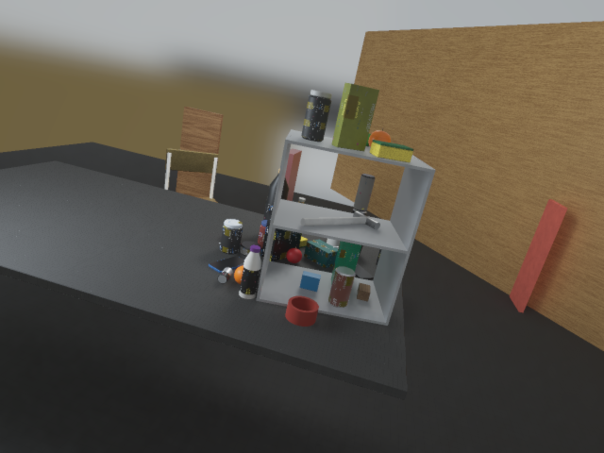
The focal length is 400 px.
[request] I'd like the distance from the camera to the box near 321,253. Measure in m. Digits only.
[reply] 1.62
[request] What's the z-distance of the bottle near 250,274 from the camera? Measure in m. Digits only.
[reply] 1.25
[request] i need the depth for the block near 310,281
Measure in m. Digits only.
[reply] 1.39
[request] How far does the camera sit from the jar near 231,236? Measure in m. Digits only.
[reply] 1.54
